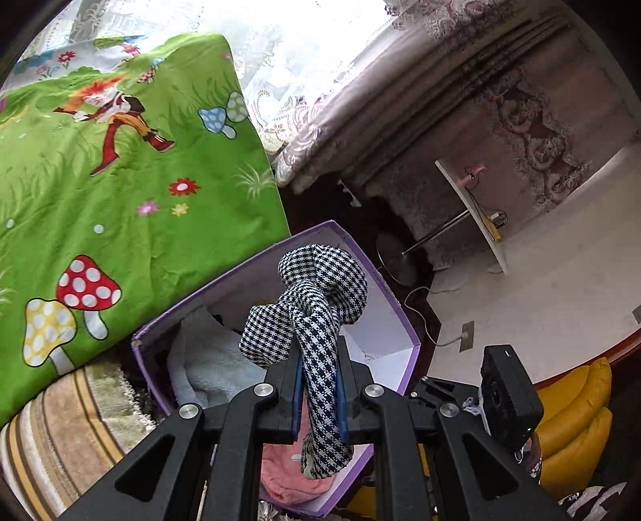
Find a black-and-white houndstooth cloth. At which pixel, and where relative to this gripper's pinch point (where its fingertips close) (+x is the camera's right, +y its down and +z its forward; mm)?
[321, 304], offset (3, -22, -21)

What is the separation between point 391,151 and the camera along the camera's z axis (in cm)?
140.9

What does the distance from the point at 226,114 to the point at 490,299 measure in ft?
5.117

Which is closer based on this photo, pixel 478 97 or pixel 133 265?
pixel 133 265

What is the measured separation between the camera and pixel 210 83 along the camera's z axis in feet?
0.807

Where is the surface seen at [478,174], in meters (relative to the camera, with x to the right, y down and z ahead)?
(0.901, -0.564, 1.060)

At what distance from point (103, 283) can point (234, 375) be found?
0.168 metres

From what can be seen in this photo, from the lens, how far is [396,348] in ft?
1.271

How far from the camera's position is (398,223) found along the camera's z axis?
180.0 centimetres

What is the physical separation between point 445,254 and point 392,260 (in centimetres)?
49.1

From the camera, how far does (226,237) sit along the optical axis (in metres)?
0.241

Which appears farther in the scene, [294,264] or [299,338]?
[294,264]

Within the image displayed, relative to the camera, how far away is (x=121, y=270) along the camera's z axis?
0.162 m

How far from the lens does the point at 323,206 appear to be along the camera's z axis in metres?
1.551

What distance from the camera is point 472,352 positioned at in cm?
112.7

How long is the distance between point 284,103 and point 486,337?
5.096 ft

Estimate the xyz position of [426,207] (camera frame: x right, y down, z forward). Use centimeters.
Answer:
(80.3, -49.8, 161.1)

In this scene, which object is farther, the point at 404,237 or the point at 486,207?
the point at 404,237

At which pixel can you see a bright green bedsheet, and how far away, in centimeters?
(140, 160), 20.9 centimeters
